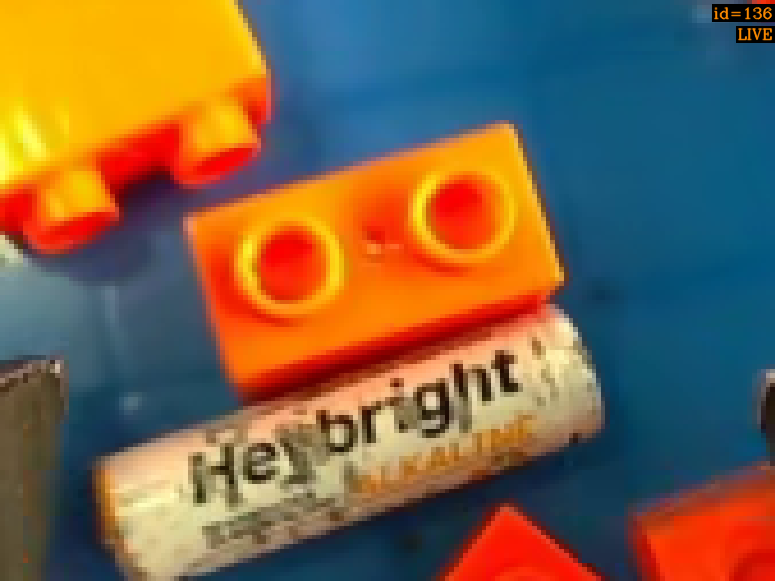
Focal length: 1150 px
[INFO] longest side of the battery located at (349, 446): 4.9 cm
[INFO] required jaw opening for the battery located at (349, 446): 1.4 cm
